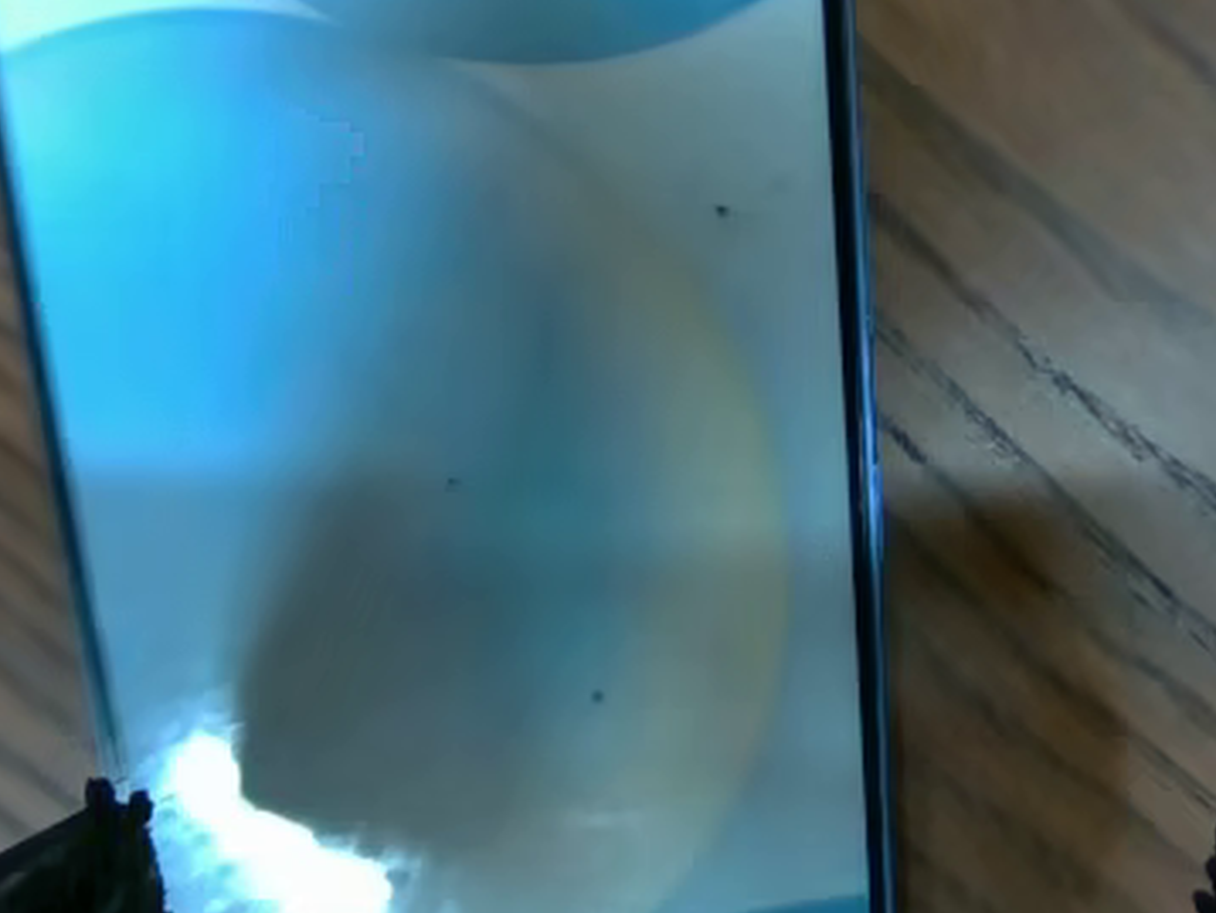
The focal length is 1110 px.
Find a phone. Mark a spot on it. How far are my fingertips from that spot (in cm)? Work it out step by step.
Where the fingertips would meet: at (684, 871), depth ≈ 9.5 cm
Phone: at (426, 117), depth ≈ 10.0 cm
Forward = object depth − fingertip depth = 10.0 − 9.5 = 0.5 cm
Right of the fingertips ≈ -2.3 cm
Down from the fingertips ≈ -6.7 cm
Total distance = √(forward² + right² + down²) = √(0.5² + (-2.3)² + (-6.7)²) = 7.1 cm
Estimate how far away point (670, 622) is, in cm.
10.8
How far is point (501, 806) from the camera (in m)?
0.11
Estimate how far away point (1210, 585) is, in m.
0.11
